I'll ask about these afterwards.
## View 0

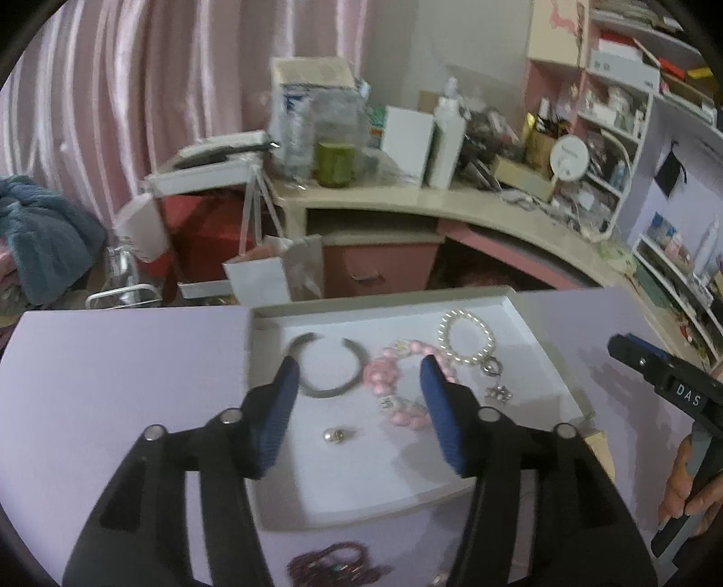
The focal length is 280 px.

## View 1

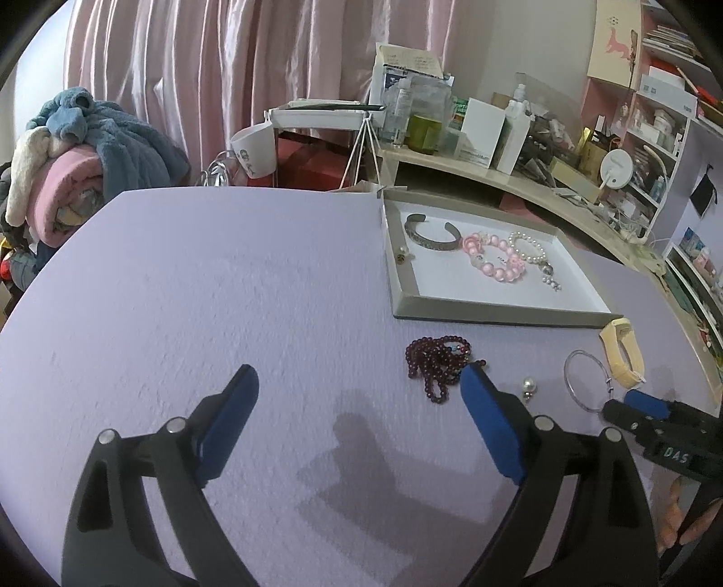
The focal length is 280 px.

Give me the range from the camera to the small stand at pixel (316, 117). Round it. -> 19 inches.
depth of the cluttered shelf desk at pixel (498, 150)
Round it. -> 26 inches.
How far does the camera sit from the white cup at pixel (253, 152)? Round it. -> 19 inches.
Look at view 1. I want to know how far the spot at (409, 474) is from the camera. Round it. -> 5 inches.
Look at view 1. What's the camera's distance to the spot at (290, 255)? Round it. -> 10 inches.
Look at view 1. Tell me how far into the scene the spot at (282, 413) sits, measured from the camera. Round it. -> 6 inches.
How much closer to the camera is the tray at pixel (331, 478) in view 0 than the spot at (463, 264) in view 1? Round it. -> 5 inches.
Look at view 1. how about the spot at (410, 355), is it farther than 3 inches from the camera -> Yes.
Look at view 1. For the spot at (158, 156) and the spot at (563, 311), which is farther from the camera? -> The spot at (158, 156).
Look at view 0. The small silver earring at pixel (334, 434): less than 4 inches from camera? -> No.
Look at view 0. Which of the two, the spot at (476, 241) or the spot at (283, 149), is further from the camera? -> The spot at (476, 241).
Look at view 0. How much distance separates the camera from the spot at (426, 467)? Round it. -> 7 inches.
